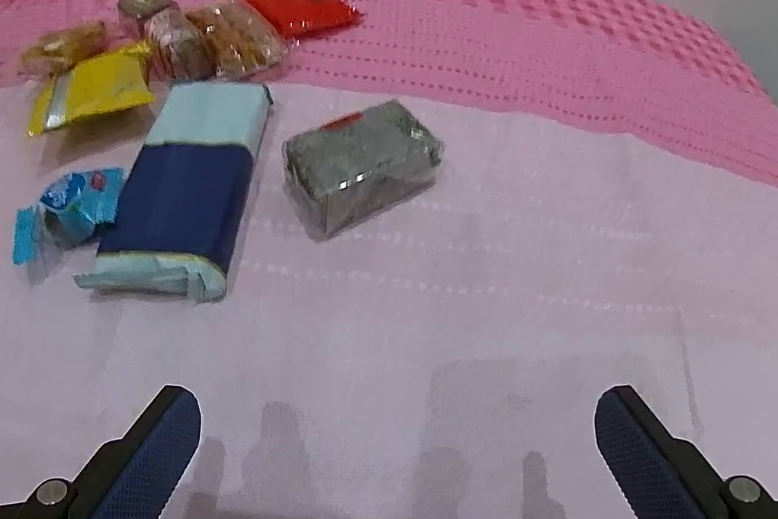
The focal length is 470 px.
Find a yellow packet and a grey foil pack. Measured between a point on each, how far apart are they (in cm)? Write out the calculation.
Yellow packet: at (104, 85), depth ~ 20.3 cm
Grey foil pack: at (359, 163), depth ~ 18.0 cm
Difference in the image plane ~ 15.1 cm
Depth difference = 20.3 - 18.0 = 2.3 cm
Distance = sqrt(difference in the image plane**2 + depth difference**2) = sqrt(15.1**2 + 2.3**2) = 15.3 cm
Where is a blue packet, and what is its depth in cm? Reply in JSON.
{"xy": [75, 205], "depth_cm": 15.9}
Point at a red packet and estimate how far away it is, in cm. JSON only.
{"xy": [295, 8], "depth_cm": 27.5}
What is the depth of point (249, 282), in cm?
17.5
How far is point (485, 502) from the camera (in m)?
0.14
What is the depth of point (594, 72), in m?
0.30
